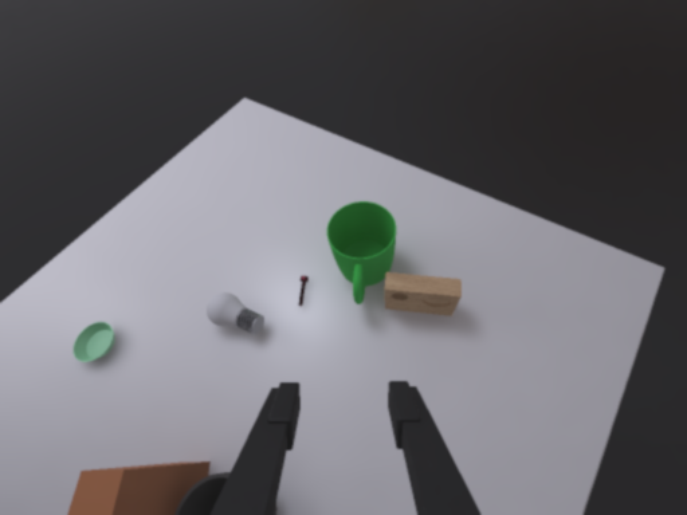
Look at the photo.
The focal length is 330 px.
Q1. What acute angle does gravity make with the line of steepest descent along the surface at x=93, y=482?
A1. Around 90 degrees

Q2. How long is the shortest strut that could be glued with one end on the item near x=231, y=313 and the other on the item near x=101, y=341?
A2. Around 13 centimeters

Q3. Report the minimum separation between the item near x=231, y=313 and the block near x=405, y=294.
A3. Around 15 centimeters

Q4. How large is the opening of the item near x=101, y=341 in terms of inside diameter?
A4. Around 5 centimeters

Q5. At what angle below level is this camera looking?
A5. Around 60 degrees

